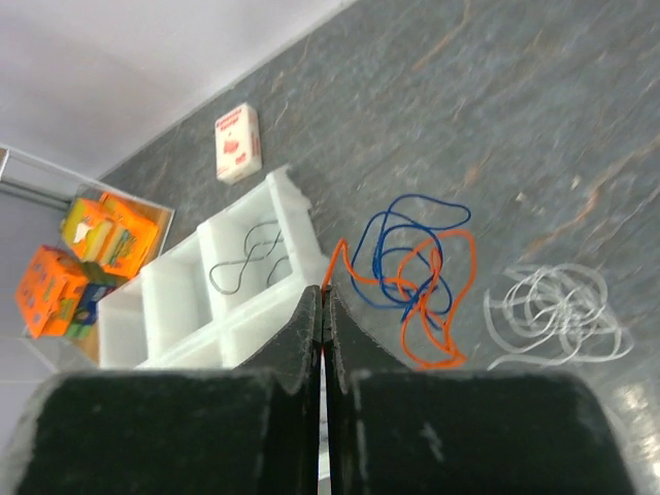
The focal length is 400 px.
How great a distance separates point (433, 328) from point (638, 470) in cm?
18.5

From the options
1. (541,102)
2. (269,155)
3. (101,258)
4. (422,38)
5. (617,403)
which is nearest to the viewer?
(617,403)

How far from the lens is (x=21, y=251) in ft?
2.768

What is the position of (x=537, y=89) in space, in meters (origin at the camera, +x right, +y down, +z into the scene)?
(0.213, -0.162, 0.406)

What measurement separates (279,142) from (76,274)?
376mm

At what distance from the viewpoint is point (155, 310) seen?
528 millimetres

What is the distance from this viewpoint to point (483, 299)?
386 millimetres

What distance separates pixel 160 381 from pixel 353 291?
43.5 centimetres

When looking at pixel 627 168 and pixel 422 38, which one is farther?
pixel 422 38

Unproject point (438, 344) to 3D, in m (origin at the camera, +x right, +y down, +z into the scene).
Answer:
(0.107, 0.094, 0.389)

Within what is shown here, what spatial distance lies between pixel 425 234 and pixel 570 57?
0.225 metres

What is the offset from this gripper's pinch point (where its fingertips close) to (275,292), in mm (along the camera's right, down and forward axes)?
(-53, 28, 275)

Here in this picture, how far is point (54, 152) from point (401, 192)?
74.0 cm

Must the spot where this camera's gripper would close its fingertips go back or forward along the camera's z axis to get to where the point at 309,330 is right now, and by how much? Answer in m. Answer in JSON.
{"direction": "back", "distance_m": 0.048}

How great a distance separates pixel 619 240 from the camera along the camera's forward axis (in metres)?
0.338

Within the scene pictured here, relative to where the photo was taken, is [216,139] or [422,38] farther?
[216,139]

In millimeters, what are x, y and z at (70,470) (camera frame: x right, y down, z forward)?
(-19, 16, 29)

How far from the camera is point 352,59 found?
55.2cm

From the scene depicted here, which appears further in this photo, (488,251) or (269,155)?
(269,155)

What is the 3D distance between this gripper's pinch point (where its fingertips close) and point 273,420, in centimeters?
11.1

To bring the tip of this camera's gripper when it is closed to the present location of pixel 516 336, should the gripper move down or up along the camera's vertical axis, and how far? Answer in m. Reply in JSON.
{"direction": "down", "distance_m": 0.062}

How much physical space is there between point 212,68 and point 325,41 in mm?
214

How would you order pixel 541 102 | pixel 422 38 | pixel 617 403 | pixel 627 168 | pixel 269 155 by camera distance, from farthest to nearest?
pixel 269 155
pixel 422 38
pixel 541 102
pixel 627 168
pixel 617 403

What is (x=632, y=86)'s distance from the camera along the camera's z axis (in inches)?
14.18

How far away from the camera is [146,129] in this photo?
0.783 meters

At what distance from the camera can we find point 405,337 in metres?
0.418

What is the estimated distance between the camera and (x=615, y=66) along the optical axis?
372mm
